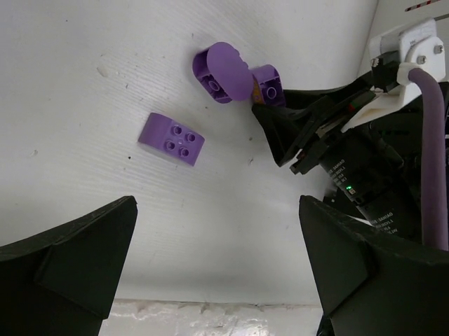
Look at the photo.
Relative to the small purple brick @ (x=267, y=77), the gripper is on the left.
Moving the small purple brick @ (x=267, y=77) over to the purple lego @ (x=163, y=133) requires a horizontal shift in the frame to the left.
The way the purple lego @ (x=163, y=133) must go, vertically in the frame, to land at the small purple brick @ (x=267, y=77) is up.
